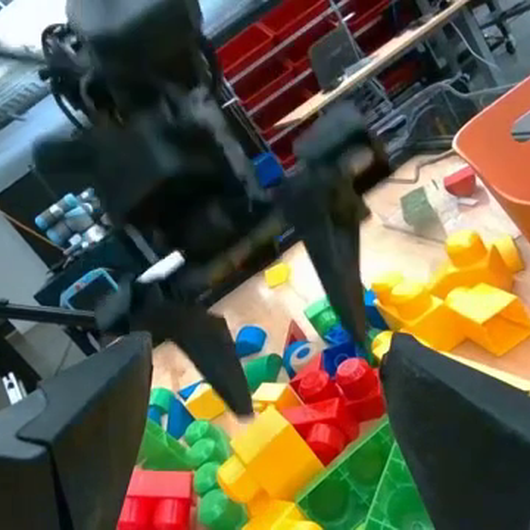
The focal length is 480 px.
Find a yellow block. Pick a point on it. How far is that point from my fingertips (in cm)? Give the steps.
Where the fingertips would meet: pixel (273, 348), depth ≈ 10.9 cm
Yellow block: pixel (274, 454), depth ≈ 29.1 cm
Ahead = object depth - fingertip depth = 29.1 - 10.9 = 18.2 cm
Right of the fingertips ≈ 1.9 cm
Down from the fingertips ≈ 9.6 cm
Straight-line distance = √(ahead² + right² + down²) = √(18.2² + 1.9² + 9.6²) = 20.7 cm
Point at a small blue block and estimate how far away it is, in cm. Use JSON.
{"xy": [251, 336], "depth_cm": 55.3}
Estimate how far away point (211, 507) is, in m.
0.32
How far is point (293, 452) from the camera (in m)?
0.29
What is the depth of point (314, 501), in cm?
27.9
